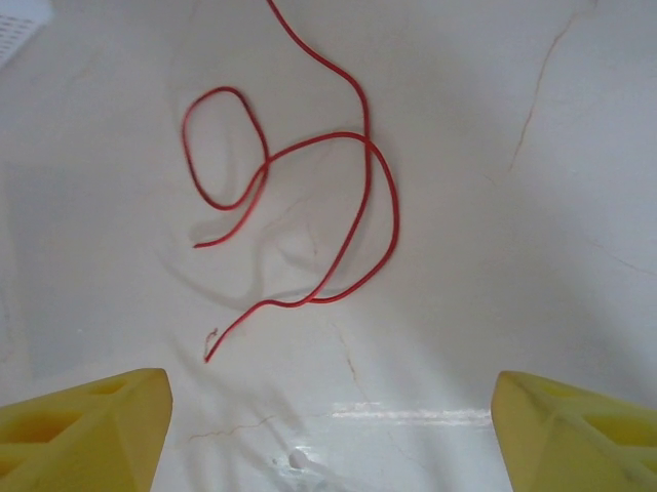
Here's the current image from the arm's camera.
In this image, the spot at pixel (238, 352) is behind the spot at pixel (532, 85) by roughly 11 cm.
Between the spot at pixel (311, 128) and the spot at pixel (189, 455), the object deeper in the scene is the spot at pixel (189, 455).
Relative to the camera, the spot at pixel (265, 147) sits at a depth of 28 cm.
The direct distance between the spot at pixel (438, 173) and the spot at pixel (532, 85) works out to 6 cm.
